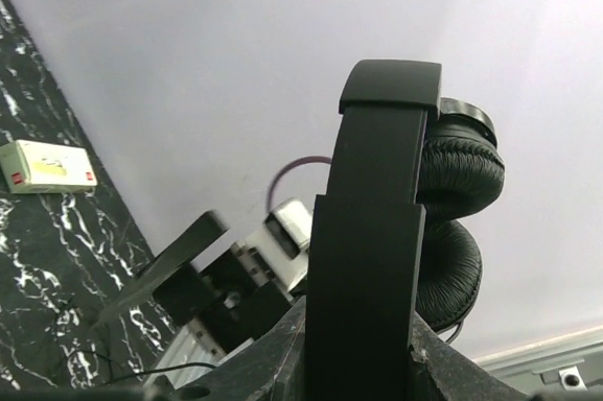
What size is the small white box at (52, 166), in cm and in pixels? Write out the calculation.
Real span ≈ 10.9 cm
Endpoints: (1, 166), (91, 166)
Span in pixels = 91 − 1 = 90 px
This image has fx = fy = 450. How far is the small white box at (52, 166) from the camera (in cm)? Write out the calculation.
Distance from the camera = focal length × real span ÷ span in pixels = 450 × 10.9 ÷ 90 = 54.5 cm
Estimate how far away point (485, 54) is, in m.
0.662
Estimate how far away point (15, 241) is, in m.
0.520
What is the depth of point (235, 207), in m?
0.780
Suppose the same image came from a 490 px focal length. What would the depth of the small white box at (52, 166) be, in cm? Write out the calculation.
Distance from the camera = focal length × real span ÷ span in pixels = 490 × 10.9 ÷ 90 = 59.3 cm
